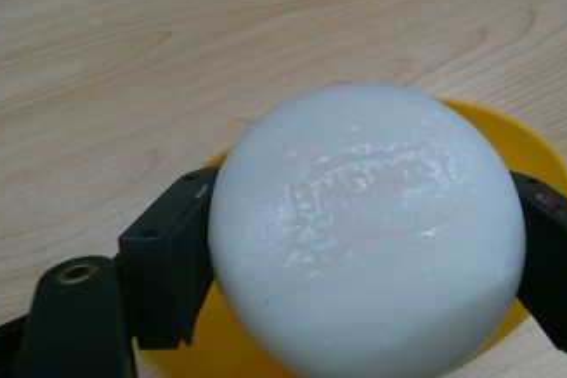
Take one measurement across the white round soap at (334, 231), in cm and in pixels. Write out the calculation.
Actual span ≈ 6.4 cm
Endpoints: (210, 231), (522, 231)
Apparent span = 522 - 210 = 312 px
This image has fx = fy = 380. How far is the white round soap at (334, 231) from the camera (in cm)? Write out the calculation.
Depth = focal length · actual span / apparent span = 380 · 6.4 / 312 = 7.8 cm
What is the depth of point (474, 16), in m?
0.203
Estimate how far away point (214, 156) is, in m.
0.165
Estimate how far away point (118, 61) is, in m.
0.180
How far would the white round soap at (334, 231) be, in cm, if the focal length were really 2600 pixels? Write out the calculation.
Depth = focal length · actual span / apparent span = 2600 · 6.4 / 312 = 53.3 cm
